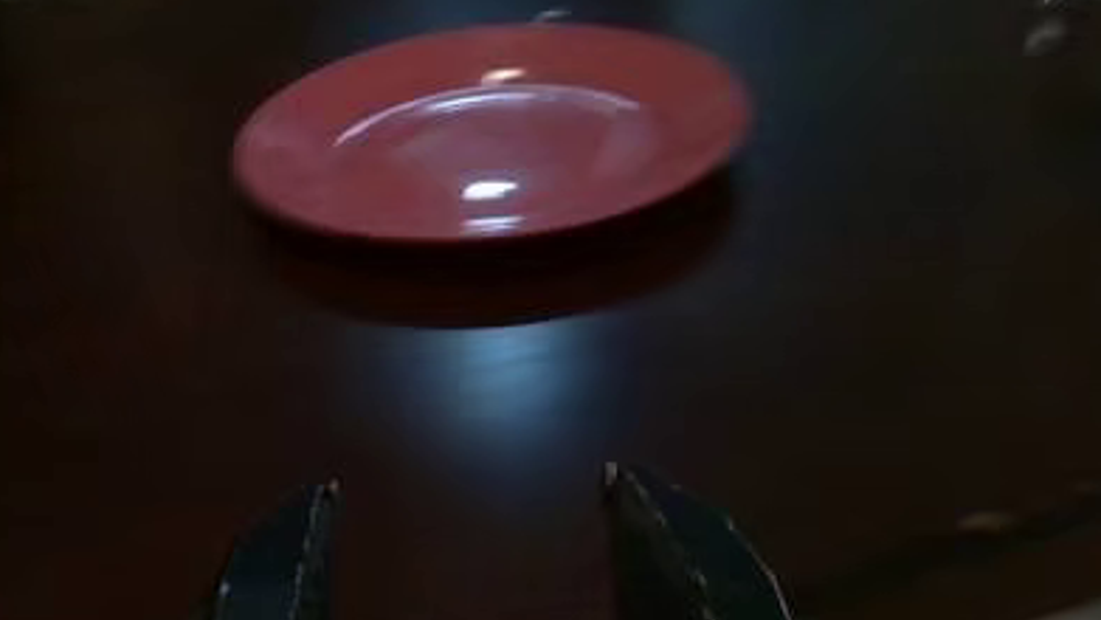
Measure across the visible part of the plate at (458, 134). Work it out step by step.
Real size ≈ 19.7 cm
Endpoints: (236, 146), (748, 119)
Size in pixels = sqrt((748 - 236)^2 + (146 - 119)^2) = 513 px
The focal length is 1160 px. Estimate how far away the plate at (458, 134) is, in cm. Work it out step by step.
Depth = focal length * real size / size in pixels = 1160 * 19.7 / 513 = 44.5 cm
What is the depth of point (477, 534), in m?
0.28
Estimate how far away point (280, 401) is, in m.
0.34
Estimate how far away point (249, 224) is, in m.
0.44
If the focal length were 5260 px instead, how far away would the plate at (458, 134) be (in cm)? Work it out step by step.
Depth = focal length * real size / size in pixels = 5260 * 19.7 / 513 = 202.0 cm
